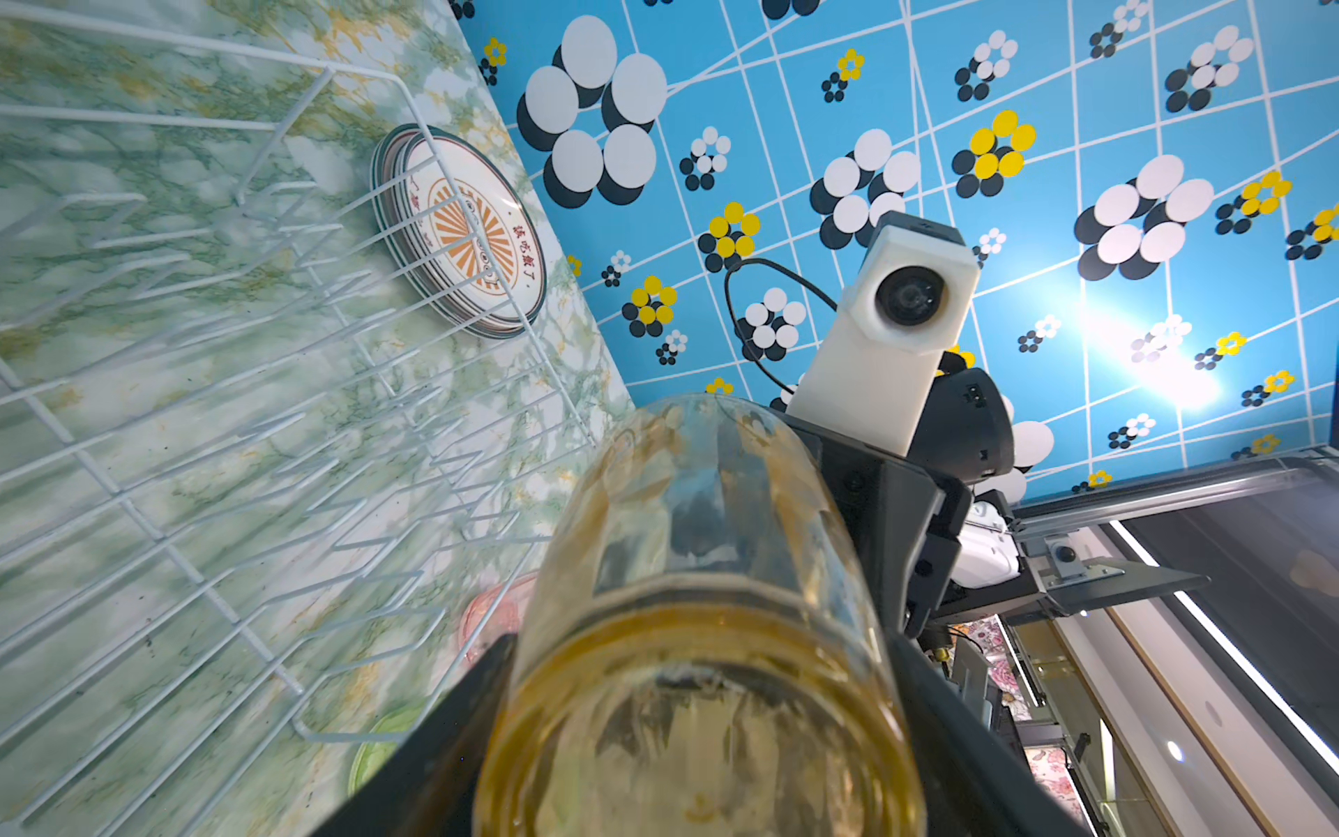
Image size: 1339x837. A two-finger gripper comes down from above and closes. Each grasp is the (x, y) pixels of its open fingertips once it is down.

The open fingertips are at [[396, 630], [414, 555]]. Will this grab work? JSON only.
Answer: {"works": true}

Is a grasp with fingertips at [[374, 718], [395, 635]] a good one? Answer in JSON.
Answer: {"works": false, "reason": "misses"}

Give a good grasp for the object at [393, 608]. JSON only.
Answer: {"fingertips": [[399, 634], [418, 552]]}

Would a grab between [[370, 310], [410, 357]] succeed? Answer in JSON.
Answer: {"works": false, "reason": "misses"}

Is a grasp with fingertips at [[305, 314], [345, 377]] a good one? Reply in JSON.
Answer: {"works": false, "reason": "off_balance"}

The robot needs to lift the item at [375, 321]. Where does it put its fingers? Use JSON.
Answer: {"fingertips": [[414, 278], [451, 322]]}

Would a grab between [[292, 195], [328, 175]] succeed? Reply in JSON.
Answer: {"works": false, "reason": "misses"}

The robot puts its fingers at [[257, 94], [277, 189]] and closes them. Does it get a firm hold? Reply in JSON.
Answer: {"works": true}

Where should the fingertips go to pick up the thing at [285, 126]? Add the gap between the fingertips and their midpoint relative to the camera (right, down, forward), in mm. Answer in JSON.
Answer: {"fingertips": [[251, 158], [293, 139]], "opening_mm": 36, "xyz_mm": [-266, -139, 292]}

